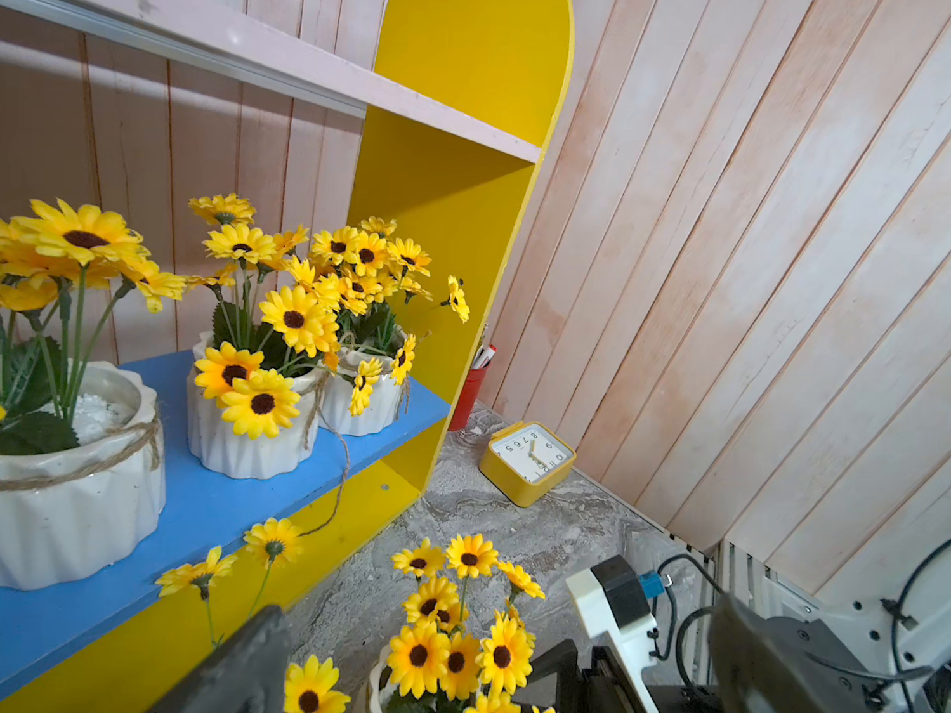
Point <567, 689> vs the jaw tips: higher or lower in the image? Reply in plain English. In the image, point <567, 689> appears lower than the jaw tips.
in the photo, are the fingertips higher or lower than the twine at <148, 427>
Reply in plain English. The fingertips are lower in the photo.
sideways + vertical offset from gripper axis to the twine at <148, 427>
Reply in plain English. You'd move 18.7 cm left and 3.8 cm down.
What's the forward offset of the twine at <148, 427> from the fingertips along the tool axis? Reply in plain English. That'd be 12.9 cm.
